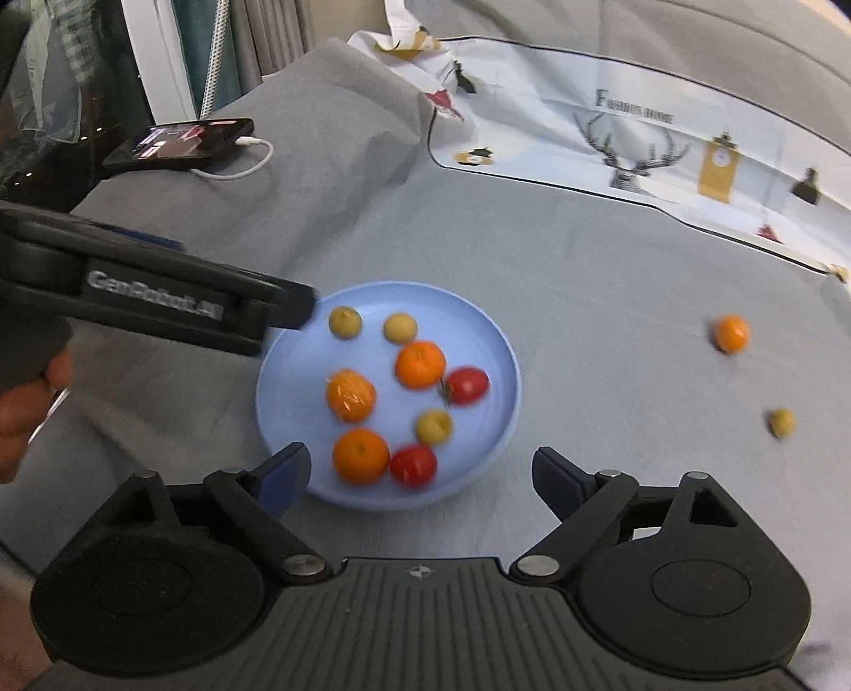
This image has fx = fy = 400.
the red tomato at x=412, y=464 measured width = 3.1 cm.
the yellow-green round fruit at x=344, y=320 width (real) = 2.8 cm.
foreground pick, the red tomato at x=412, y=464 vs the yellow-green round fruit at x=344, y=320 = The red tomato.
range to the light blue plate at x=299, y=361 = 31.8 cm.
